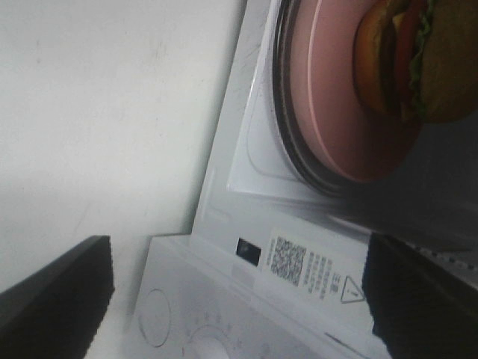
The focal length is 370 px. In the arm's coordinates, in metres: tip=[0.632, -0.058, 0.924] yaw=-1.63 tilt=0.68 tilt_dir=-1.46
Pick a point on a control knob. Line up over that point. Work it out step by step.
Control knob: at (210, 348)
Where the gripper would land: (72, 159)
Offset right in the picture: about 0.036 m
Offset up in the picture: about -0.096 m
Picture right, in the arm's axes = (cos(yaw), sin(yaw)) = (cos(-1.63), sin(-1.63)) = (-0.059, -0.998)
Picture up, in the arm's axes = (-sin(yaw), cos(yaw)) = (0.998, -0.059)
Move = offset right * picture right + offset up * picture up = 0.036 * (-0.059, -0.998) + (-0.096) * (0.998, -0.059) = (-0.098, -0.030) m
New position = tip + move = (0.632, -0.058) + (-0.098, -0.030) = (0.534, -0.088) m
Distance to move = sqrt((-0.098)^2 + (-0.030)^2) = 0.102 m
Lined up before moving (within 0.02 m)? 0.102 >= 0.02, so no
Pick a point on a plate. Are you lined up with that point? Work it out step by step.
Plate: at (336, 98)
Where the gripper would land: (72, 159)
Offset right in the picture: about 0.193 m
Offset up in the picture: about 0.036 m
Picture right, in the arm's axes = (cos(yaw), sin(yaw)) = (cos(-1.63), sin(-1.63)) = (-0.059, -0.998)
Picture up, in the arm's axes = (-sin(yaw), cos(yaw)) = (0.998, -0.059)
Move = offset right * picture right + offset up * picture up = 0.193 * (-0.059, -0.998) + 0.036 * (0.998, -0.059) = (0.025, -0.195) m
New position = tip + move = (0.632, -0.058) + (0.025, -0.195) = (0.657, -0.253) m
Distance to move = sqrt(0.025^2 + (-0.195)^2) = 0.197 m
Lined up (within 0.02 m)? 0.197 >= 0.02, so no
